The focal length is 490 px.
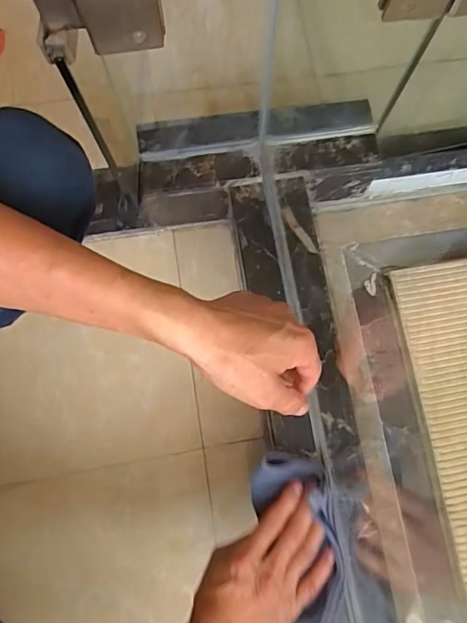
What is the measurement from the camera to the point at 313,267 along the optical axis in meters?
0.554

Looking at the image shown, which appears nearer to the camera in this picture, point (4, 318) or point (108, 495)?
point (4, 318)

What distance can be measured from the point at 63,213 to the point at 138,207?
0.917ft

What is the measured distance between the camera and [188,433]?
65.8cm

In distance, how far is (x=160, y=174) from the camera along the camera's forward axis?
57.4 centimetres

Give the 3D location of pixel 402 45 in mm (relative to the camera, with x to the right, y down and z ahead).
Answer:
(243, -382, 664)

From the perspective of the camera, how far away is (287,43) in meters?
0.694

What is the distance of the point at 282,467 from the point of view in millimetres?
499

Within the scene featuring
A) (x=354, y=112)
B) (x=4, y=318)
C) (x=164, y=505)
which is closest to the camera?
(x=4, y=318)

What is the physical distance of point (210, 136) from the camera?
0.571 m

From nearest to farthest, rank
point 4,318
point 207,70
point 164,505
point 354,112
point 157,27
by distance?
point 157,27, point 4,318, point 354,112, point 164,505, point 207,70

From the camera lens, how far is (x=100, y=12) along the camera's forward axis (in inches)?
13.54

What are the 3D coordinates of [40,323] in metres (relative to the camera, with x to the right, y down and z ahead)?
(-0.251, 0.013, 0.667)

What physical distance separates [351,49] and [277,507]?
25.14 inches

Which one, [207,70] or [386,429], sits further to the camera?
[207,70]

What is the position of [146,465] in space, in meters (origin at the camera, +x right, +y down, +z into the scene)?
(-0.108, 0.193, 0.656)

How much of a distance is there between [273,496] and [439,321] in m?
0.331

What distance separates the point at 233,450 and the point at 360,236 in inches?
13.60

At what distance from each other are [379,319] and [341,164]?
0.221 metres

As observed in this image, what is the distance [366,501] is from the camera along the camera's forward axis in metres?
0.517

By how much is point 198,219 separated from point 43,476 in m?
0.380

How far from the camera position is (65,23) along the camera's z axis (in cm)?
35.7
